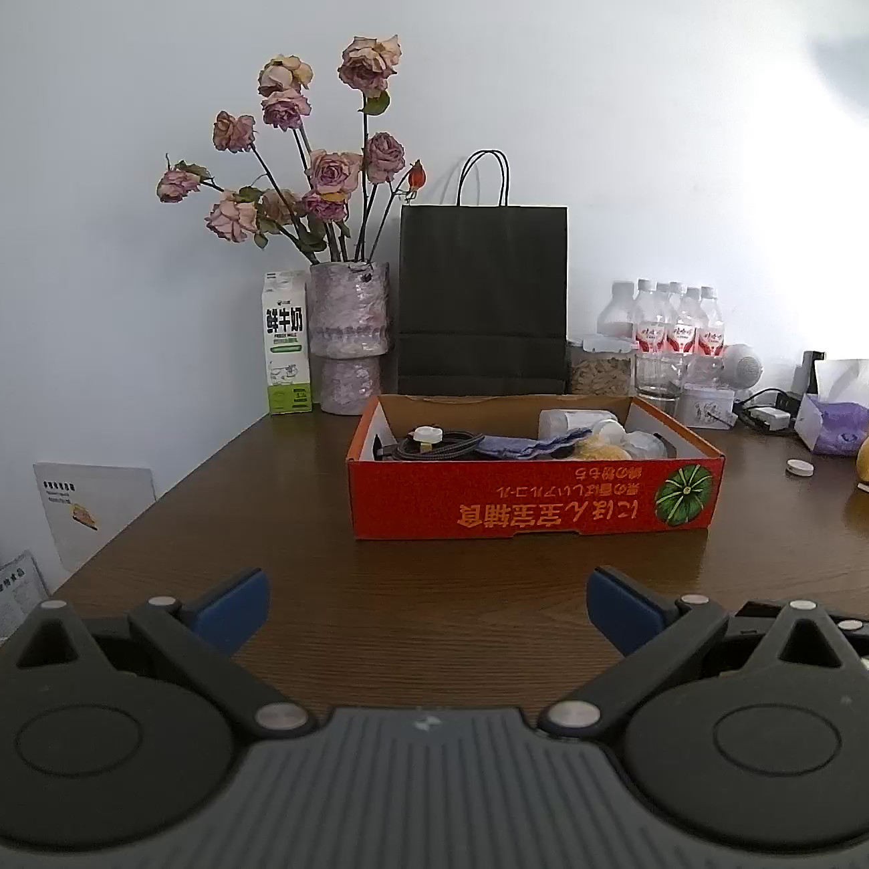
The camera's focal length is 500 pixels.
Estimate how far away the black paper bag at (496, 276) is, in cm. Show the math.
Real span ≈ 24.5 cm
Edge pixels: (400, 278), (566, 276)
Span in the image = sqrt((566 - 400)^2 + (278 - 276)^2) = 166 px
Distance = focal length * real span / span in the image = 500 * 24.5 / 166 = 73.8 cm
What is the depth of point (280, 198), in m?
0.683
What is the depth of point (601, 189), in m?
0.735
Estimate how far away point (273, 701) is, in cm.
6.1
